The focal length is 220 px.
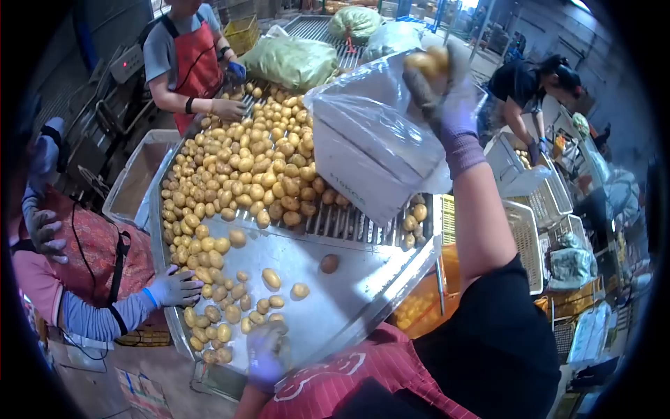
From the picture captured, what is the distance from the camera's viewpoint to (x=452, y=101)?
0.692 ft

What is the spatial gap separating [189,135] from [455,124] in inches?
39.07

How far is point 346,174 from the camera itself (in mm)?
475

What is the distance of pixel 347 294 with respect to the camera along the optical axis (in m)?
0.532

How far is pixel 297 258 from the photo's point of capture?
0.565 m

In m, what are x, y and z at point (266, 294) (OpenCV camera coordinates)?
(-0.185, 0.244, 0.520)

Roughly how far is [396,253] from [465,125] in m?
0.439

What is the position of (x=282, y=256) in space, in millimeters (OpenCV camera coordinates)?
(-143, 144, 566)

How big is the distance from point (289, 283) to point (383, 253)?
0.272 meters

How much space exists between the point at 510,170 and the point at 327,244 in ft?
3.402

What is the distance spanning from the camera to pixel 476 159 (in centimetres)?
21.5

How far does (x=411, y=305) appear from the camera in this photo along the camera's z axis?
3.163 ft

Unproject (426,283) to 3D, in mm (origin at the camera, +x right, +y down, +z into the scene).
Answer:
(507, 442, 1061)

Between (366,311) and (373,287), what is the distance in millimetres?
85

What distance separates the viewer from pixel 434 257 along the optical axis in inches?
21.24

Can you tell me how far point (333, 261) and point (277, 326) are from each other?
218mm

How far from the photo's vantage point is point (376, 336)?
0.449 m

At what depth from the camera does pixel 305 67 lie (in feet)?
2.381
